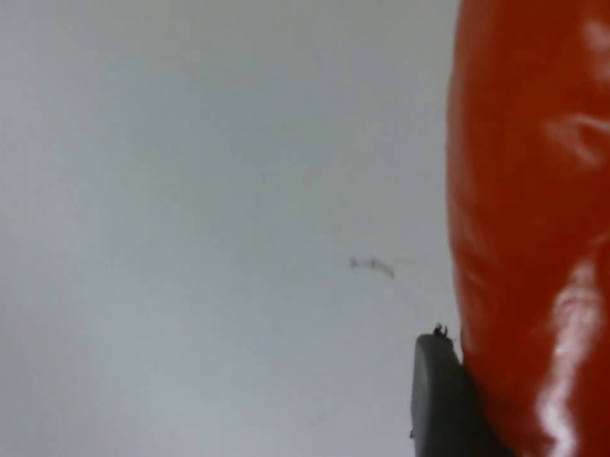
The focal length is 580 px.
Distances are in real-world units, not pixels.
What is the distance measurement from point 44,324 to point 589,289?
0.20 meters

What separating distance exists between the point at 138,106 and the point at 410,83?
92 mm

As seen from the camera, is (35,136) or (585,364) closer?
(585,364)

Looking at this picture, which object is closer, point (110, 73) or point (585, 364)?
point (585, 364)

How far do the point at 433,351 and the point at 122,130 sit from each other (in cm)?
14.1

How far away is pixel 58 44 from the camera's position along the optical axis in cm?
19.1

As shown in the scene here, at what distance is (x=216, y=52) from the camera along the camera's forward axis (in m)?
0.19

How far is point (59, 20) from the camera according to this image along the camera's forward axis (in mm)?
188

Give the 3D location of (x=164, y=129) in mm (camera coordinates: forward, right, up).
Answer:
(198, -48, 34)

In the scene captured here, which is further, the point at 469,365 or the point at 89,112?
the point at 89,112

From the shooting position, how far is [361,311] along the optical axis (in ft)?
0.71

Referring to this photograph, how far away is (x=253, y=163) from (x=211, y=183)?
0.02 meters

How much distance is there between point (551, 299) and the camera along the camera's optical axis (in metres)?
0.08

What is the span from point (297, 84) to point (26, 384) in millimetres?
160

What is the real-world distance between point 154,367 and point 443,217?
12.5 cm

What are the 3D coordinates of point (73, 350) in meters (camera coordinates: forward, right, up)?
(0.224, -0.091, -0.048)

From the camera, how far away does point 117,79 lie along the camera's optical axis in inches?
7.62

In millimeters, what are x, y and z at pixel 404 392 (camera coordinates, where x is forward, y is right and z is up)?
(225, 39, -64)

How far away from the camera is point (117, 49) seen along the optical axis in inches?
7.50

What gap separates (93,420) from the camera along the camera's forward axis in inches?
9.14

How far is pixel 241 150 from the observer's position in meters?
0.20
